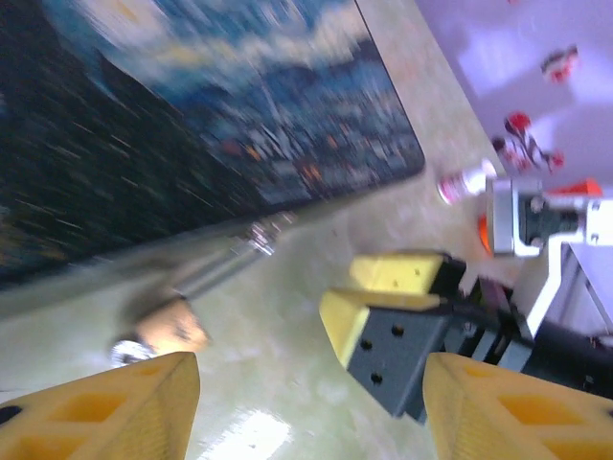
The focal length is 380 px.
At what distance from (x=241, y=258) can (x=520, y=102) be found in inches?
19.71

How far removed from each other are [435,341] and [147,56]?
16.7cm

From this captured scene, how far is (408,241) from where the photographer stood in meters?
0.340

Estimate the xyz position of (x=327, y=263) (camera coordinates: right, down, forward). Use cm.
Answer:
(1.5, 2.4, 27.5)

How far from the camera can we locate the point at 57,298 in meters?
0.172

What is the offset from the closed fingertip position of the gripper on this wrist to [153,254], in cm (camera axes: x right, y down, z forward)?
(-5.0, -2.2, 2.6)

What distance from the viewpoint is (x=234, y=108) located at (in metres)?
0.156

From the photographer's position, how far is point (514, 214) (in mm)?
183

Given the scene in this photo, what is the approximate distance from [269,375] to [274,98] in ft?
0.509

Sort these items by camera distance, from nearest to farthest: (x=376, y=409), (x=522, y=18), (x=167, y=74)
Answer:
(x=167, y=74) < (x=376, y=409) < (x=522, y=18)

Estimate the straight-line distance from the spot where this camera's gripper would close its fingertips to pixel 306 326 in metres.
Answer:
0.156

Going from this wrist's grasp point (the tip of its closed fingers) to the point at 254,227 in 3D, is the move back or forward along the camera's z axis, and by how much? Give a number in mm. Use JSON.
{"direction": "forward", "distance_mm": 54}

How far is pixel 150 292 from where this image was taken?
0.646 ft

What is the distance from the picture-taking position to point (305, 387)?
0.767 feet

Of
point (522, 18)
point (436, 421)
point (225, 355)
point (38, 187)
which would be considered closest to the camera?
point (436, 421)

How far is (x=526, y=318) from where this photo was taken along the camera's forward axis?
0.179 meters

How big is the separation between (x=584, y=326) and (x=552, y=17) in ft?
1.366

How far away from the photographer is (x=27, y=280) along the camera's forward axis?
0.098 meters

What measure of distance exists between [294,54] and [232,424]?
0.196 m

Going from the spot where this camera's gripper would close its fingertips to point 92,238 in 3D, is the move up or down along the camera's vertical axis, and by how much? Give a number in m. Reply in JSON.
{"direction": "up", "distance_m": 0.027}

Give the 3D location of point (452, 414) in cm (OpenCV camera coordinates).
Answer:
(3.0, 3.8, 7.7)

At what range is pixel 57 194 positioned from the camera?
4.28 inches

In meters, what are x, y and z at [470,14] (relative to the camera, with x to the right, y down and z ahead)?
(0.233, -0.305, 0.529)

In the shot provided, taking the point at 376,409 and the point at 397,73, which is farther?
the point at 397,73

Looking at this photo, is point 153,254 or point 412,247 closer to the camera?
point 153,254

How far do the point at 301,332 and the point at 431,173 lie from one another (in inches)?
9.42
